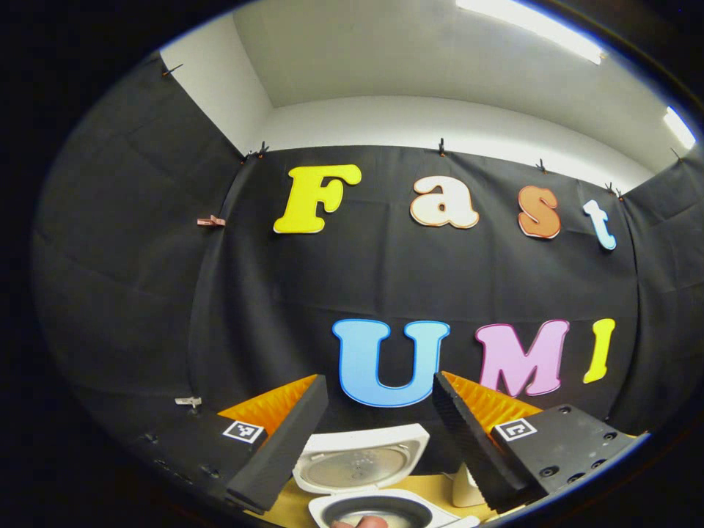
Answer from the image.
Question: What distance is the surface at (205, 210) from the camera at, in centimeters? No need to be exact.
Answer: 75 centimeters

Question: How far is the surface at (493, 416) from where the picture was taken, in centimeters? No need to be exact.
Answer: 7 centimeters

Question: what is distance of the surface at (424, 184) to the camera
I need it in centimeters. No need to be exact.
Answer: 78 centimeters

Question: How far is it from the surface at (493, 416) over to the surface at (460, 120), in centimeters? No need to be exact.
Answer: 132 centimeters

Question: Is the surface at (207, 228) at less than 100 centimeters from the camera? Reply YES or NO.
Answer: YES

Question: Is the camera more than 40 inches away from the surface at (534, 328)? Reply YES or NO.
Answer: NO

